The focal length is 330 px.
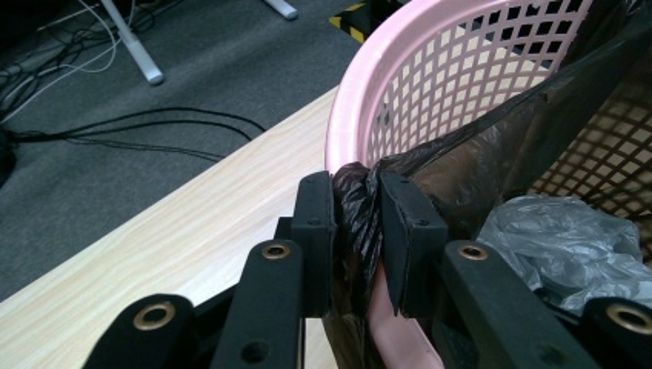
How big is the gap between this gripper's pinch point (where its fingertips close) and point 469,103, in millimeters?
165

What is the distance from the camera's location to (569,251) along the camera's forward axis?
0.226 metres

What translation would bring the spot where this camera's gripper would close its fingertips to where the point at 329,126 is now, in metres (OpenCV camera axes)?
(-0.008, -0.028, 0.006)

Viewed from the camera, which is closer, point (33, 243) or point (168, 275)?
point (168, 275)

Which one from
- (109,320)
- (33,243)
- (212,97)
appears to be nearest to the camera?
(109,320)

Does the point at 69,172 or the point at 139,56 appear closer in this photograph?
the point at 69,172

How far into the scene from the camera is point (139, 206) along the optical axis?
1177mm

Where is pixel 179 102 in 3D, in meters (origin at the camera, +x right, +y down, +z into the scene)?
(-0.641, -0.361, 1.452)

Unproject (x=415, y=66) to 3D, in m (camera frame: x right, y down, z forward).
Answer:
(0.050, -0.066, 0.186)

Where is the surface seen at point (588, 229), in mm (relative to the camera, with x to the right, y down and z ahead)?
(185, 32, 234)

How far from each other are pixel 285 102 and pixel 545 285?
51.33 inches

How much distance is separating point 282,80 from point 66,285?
1267 millimetres

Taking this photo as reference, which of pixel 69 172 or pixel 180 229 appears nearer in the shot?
pixel 180 229

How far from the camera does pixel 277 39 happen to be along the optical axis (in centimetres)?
166.1

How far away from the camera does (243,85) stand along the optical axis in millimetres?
1491

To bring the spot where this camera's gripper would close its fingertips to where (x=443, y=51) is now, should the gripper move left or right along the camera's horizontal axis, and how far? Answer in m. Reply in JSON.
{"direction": "right", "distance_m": 0.060}

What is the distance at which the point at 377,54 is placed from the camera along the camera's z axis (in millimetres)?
152

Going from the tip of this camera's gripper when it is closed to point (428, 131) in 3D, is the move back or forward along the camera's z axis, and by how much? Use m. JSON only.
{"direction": "forward", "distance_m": 0.120}

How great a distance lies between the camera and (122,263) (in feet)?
1.252

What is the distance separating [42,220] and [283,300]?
150.0cm

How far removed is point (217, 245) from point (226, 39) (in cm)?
158.2

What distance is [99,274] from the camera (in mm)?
376

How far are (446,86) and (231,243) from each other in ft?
0.929

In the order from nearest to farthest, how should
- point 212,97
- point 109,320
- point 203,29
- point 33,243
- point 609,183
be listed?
point 609,183 < point 109,320 < point 33,243 < point 212,97 < point 203,29

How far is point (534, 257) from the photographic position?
23.3cm

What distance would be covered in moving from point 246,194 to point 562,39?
1.123 feet

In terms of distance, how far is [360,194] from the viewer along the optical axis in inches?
3.69
